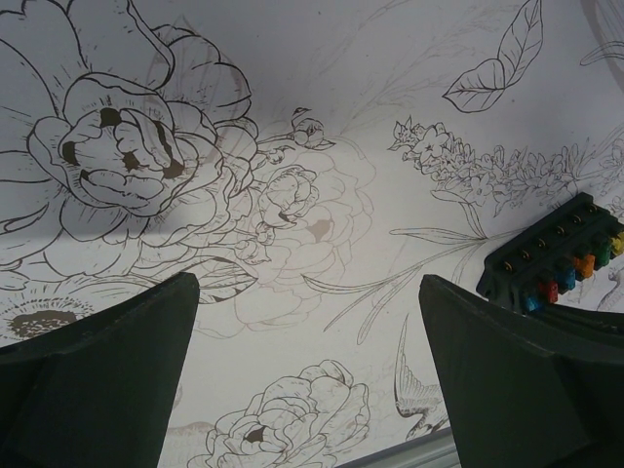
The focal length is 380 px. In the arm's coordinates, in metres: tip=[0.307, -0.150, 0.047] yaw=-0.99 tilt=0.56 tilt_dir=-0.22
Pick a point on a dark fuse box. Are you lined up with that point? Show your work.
Dark fuse box: pixel (577, 239)
Spot straight below the gripper: (262, 233)
Offset right in the image ≈ 0.216 m
Offset up in the image ≈ -0.040 m
Image right, in the arm's axes = (cos(yaw), sin(yaw)) = (cos(-0.99), sin(-0.99)) = (0.549, -0.836)
Image up, in the arm's axes = (-sin(yaw), cos(yaw)) = (0.836, 0.549)
Move = offset right × image right + offset up × image up = 0.216 × (0.549, -0.836) + (-0.040) × (0.836, 0.549) = (0.085, -0.203) m
Target = tip + move = (0.307, -0.150) + (0.085, -0.203) = (0.392, -0.353) m
Length of the move = √(0.085² + (-0.203)²) = 0.220 m
Lined up (within 0.02 m)? 0.220 ≥ 0.02, so no
